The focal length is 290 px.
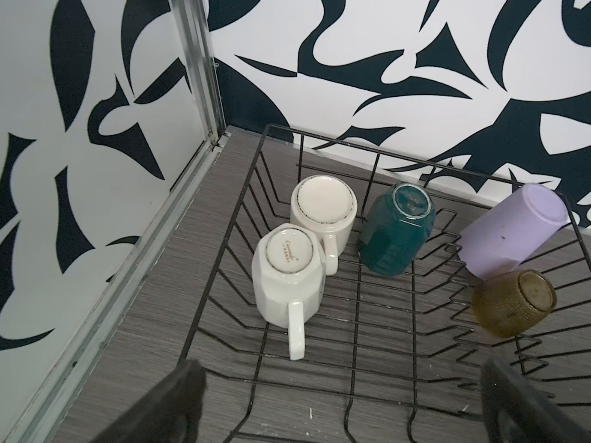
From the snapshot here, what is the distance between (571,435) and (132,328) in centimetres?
40.9

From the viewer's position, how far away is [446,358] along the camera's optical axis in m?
0.354

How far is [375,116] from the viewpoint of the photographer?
0.476 metres

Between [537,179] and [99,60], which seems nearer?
[99,60]

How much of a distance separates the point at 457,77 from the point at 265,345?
436 mm

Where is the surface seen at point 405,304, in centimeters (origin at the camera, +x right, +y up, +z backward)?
(15.7, -11.0, -38.8)

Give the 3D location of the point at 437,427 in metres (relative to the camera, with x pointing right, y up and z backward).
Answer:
(0.165, -0.225, -0.317)

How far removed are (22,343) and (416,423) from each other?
0.439 meters

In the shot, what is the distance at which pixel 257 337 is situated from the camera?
0.363 metres

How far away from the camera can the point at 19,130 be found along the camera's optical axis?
0.288 meters

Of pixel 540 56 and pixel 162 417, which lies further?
pixel 540 56

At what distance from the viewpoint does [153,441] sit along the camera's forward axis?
0.264 ft

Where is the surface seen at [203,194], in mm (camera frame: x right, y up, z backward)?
(-140, 40, -475)

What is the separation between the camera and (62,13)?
28.9cm

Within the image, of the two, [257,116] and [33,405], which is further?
[257,116]

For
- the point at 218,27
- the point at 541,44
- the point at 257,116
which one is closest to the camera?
the point at 541,44

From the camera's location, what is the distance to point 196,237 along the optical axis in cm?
43.6

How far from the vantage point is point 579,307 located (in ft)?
1.330

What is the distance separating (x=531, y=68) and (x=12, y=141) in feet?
1.931

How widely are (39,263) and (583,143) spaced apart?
2.469 ft

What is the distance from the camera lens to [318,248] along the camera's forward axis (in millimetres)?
281

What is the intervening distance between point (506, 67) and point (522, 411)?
1.483 ft

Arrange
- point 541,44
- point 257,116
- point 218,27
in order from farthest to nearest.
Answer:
point 257,116 → point 218,27 → point 541,44
